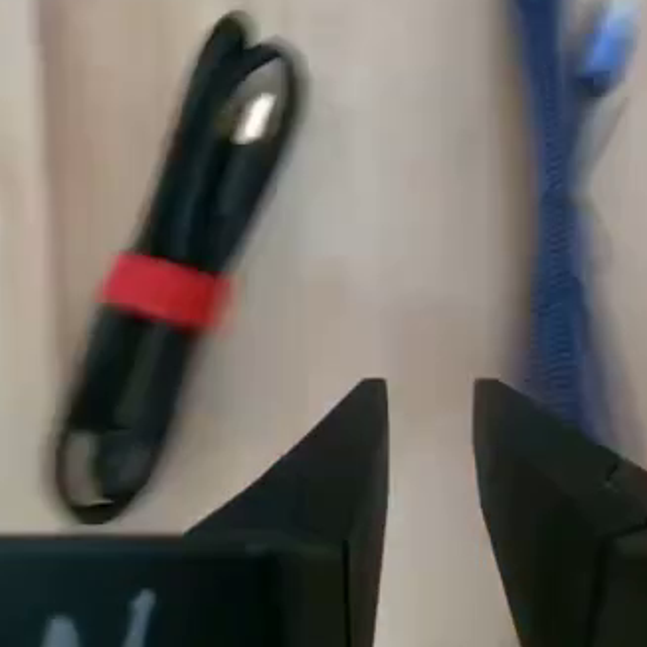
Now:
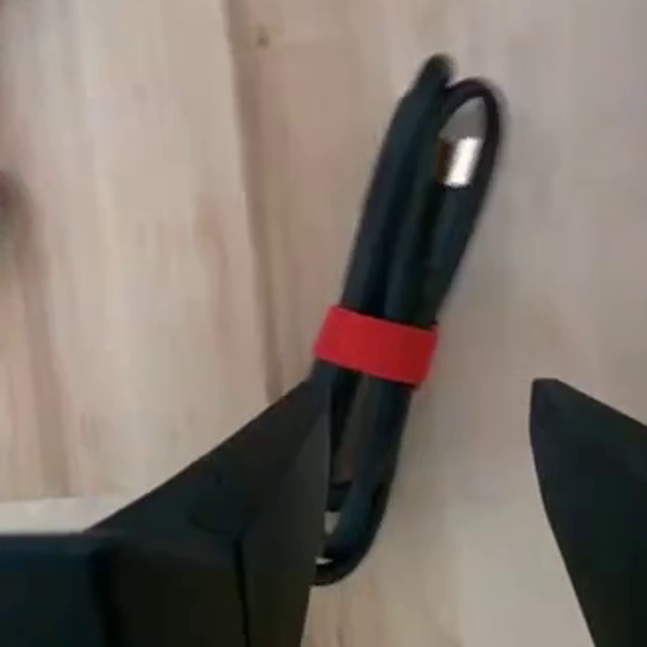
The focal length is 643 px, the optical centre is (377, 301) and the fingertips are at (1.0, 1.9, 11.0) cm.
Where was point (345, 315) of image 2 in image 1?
[136, 260]
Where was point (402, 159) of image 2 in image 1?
[196, 108]
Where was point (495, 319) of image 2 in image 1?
[285, 275]
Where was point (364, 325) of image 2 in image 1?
[154, 270]
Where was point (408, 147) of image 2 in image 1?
[201, 97]
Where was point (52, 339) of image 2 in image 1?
out of view
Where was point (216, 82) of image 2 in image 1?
[16, 18]
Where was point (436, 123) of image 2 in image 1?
[230, 80]
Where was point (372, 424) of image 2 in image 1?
[154, 369]
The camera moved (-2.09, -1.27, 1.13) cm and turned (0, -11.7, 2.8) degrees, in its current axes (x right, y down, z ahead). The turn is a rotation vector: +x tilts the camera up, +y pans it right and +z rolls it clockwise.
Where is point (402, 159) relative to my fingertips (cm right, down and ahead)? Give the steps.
Match in image 1: (196, 108)
Lens distortion: small
Without the rotation = (196, 108) rotated by (0, 11.7, -2.8) degrees = (323, 121)
Shift in x = 323 - 402 = -79 px
Pixels from centre = 323 - 377 = -54 px
Depth = (focal length * move right - pixels from centre * move ahead) / shift = (643 * (-2.09) - (-54) * 1.13) / (-79) = (-1343.87 - (-61.02)) / (-79) = -1282.85 / (-79) = 16.2 cm
Right of the camera = (x - centre x) * depth / focal length = (402 - 377) * 16.2 / 643 = 0.6 cm
Down from the camera = (y - centre y) * depth / focal length = (159 - 301) * 16.2 / 643 = -3.6 cm
From the fingertips = (right, down, depth) - fingertips = (0.6, -3.6, 16.2) - (1.0, 1.9, 11.0) = (-0.4, -5.5, 5.2) cm
Between the fingers? no
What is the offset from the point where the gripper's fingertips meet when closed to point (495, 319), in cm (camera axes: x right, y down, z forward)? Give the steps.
Match in image 1: (285, 275)
Lens distortion: small
Without the rotation = (285, 275) rotated by (0, 11.7, -2.8) degrees = (416, 277)
Shift in x = 416 - 495 = -79 px
Pixels from centre = 416 - 377 = 39 px
Depth = (focal length * move right - pixels from centre * move ahead) / shift = (643 * (-2.09) - 39 * 1.13) / (-79) = (-1343.87 - 44.07) / (-79) = -1387.94 / (-79) = 17.6 cm
Right of the camera = (x - centre x) * depth / focal length = (495 - 377) * 17.6 / 643 = 3.2 cm
Down from the camera = (y - centre y) * depth / focal length = (319 - 301) * 17.6 / 643 = 0.5 cm
From the fingertips = (right, down, depth) - fingertips = (3.2, 0.5, 17.6) - (1.0, 1.9, 11.0) = (2.2, -1.4, 6.6) cm
Between the fingers? no
